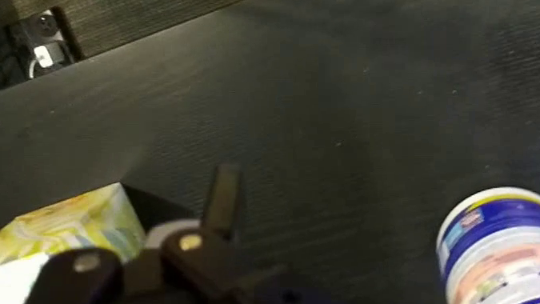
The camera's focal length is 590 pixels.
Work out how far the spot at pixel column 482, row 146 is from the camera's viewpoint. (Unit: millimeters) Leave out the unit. 476
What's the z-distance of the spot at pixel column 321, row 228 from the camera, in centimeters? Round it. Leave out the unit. 52
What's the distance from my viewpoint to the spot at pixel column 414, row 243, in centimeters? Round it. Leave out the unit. 51
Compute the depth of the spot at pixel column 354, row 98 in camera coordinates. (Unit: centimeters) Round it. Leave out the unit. 48
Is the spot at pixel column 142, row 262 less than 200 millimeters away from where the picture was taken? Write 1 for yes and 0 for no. 1
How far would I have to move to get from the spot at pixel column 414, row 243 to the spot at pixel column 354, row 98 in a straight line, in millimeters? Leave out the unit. 142
